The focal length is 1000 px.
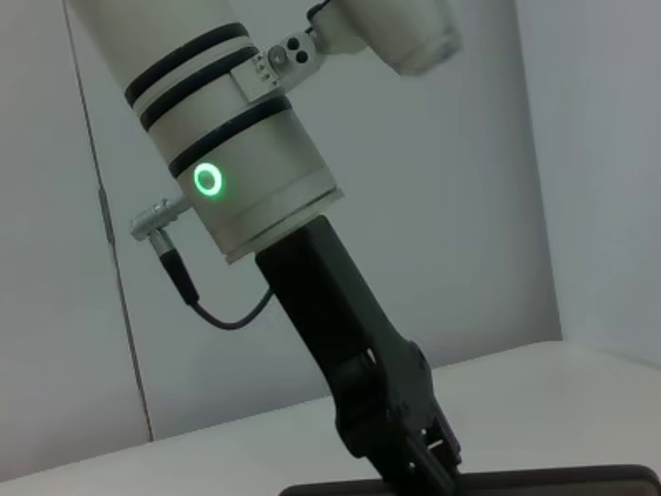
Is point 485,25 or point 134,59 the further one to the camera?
point 485,25

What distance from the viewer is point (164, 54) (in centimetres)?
39.7

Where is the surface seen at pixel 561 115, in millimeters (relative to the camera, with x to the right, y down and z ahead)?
(186, -107, 826)

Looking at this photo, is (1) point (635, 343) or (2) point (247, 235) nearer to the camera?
(2) point (247, 235)

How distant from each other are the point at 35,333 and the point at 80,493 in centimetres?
13.9

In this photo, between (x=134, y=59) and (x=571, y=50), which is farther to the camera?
(x=571, y=50)

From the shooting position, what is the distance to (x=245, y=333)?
2.714 ft

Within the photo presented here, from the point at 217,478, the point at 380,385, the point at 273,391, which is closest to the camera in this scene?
the point at 380,385

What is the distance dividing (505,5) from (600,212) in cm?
19.5

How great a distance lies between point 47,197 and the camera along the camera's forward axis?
2.503 feet

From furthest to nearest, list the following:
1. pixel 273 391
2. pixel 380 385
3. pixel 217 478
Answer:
1. pixel 273 391
2. pixel 217 478
3. pixel 380 385

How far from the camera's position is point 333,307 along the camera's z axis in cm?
40.0

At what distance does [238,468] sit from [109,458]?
12.2 centimetres

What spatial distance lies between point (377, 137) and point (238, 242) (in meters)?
0.456

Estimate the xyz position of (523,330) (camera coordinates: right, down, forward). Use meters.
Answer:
(0.172, 0.074, 0.910)

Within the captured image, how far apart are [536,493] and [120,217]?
0.459m

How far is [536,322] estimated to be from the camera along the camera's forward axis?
35.94 inches

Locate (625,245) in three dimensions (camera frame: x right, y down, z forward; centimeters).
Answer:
(22.5, -0.2, 79.0)

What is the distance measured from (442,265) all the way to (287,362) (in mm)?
159

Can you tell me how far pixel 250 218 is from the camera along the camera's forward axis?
399 mm

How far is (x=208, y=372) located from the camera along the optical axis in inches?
32.30

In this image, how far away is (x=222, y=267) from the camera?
814 millimetres

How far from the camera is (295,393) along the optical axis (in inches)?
33.34
